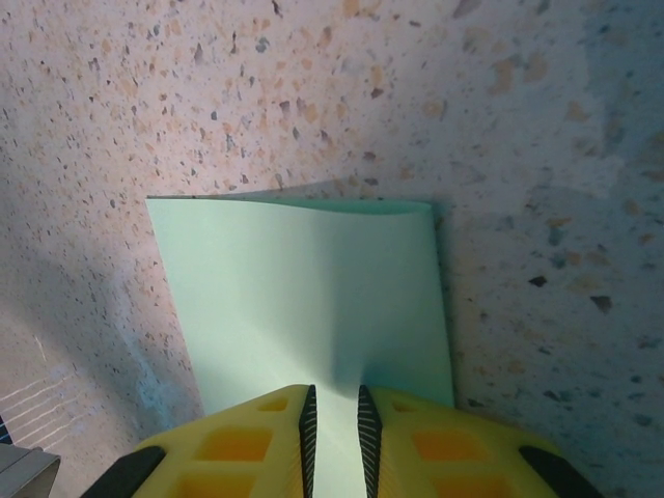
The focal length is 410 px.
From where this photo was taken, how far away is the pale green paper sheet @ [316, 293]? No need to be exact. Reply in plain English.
Maybe 3 inches.
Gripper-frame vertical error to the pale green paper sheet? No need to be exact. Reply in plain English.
Shift 1 inch up to line up.
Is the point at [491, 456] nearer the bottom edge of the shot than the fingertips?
Yes.
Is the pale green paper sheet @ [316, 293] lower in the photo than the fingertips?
No.
